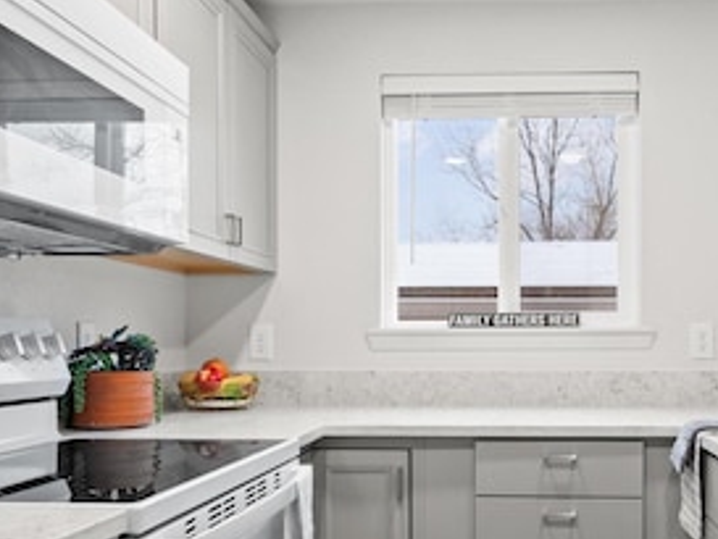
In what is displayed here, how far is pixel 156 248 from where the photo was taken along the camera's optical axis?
84.5 inches

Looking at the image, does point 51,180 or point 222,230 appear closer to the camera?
point 51,180

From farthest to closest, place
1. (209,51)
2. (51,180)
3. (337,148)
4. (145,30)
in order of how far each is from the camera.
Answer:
(337,148) → (209,51) → (145,30) → (51,180)

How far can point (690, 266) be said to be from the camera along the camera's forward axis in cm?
273

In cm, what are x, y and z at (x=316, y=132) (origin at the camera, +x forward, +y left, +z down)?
(301, 12, -45)

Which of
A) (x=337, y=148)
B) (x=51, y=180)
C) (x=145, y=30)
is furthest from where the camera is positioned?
(x=337, y=148)

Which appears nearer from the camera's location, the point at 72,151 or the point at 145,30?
the point at 72,151

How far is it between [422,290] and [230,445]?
125cm

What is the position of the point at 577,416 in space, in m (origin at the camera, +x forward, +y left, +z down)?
(2.41, -0.63, 0.43)

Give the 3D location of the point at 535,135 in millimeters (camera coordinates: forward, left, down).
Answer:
(2947, -610, -459)

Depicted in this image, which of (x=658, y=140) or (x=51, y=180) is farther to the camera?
(x=658, y=140)

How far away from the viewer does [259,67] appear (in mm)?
2897

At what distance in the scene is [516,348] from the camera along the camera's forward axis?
2839 mm

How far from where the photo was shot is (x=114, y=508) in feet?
4.00

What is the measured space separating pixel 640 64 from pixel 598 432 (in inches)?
52.1

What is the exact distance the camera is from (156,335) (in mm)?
2861

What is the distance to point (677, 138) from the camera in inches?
109

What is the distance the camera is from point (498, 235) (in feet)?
9.70

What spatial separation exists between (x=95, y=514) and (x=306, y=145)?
1.98 meters

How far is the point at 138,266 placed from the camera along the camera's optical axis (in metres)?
2.74

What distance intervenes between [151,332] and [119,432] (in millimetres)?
624

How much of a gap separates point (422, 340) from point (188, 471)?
146 cm

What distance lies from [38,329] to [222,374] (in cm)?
71
